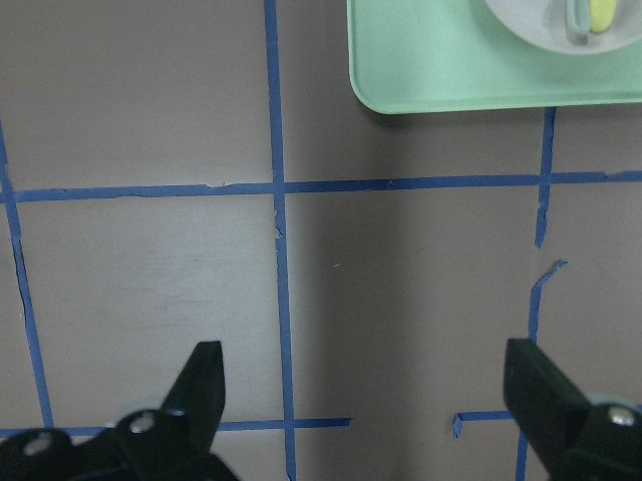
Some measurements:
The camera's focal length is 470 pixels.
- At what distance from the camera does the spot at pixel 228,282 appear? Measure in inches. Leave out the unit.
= 17.1
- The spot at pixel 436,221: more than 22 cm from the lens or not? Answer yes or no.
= yes
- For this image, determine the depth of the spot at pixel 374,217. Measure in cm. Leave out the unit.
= 42.5
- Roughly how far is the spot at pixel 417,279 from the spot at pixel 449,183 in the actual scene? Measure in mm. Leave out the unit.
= 93
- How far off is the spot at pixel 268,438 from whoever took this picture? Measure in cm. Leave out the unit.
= 47.2
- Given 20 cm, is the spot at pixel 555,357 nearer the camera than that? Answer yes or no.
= no
